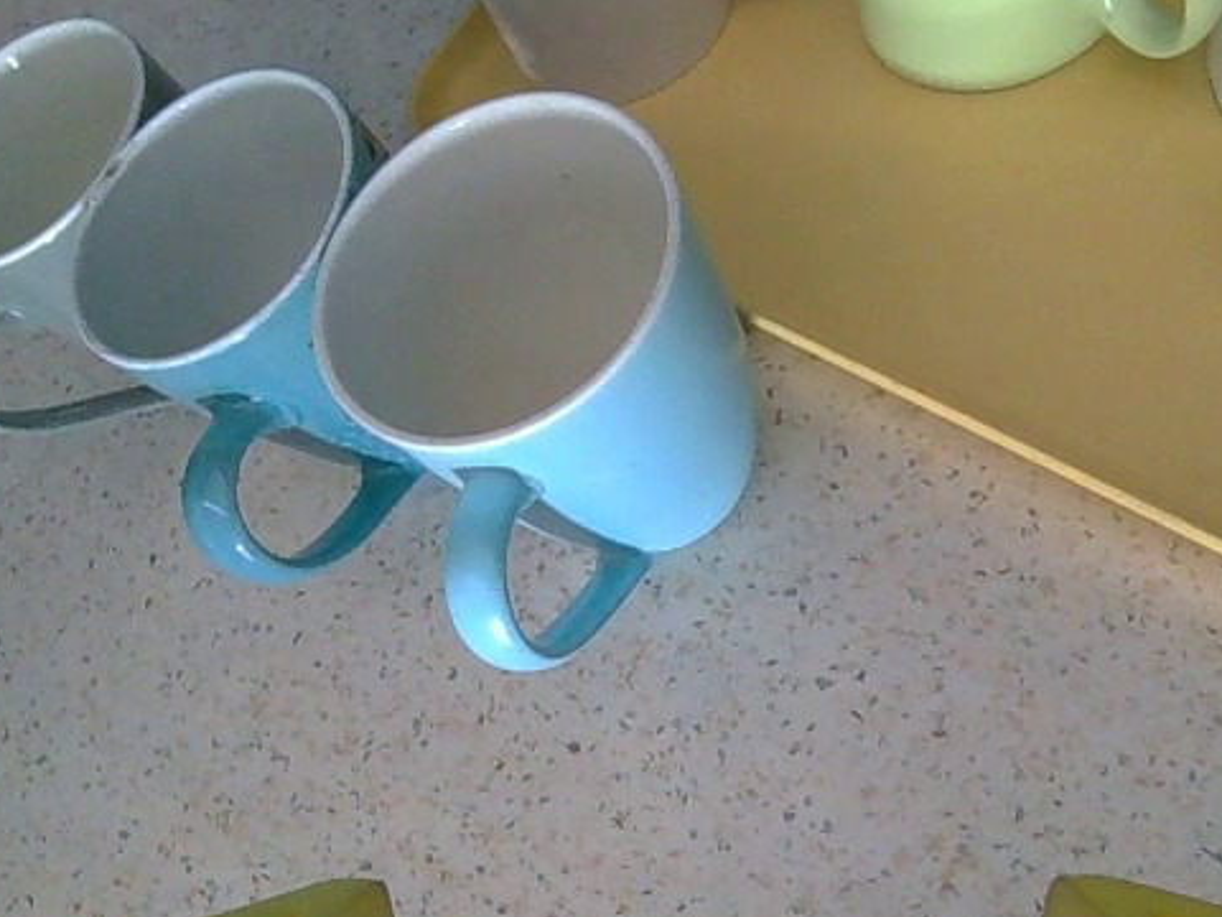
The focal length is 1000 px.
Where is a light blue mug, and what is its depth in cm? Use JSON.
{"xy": [207, 230], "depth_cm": 26.8}
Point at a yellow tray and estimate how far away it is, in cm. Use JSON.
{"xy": [1050, 261], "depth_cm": 27.3}
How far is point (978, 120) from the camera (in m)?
0.294
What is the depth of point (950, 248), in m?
0.284
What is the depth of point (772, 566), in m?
0.273
